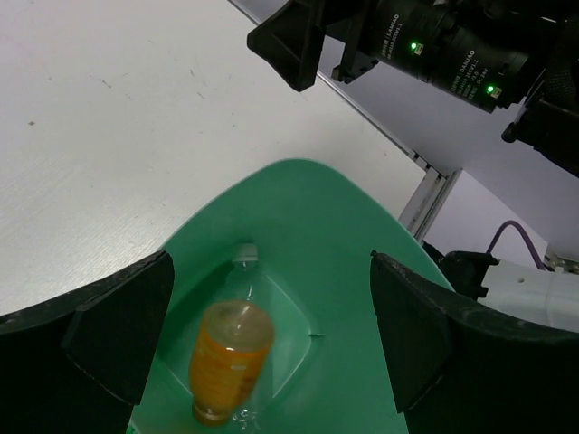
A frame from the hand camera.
Q: gripper pushed 20 centimeters where it points... still short of the bin at column 362, row 307?
A: nope
Q: Quick one: fingertip distance to the blurred orange bottle at column 231, row 362?
A: around 21.9 centimeters
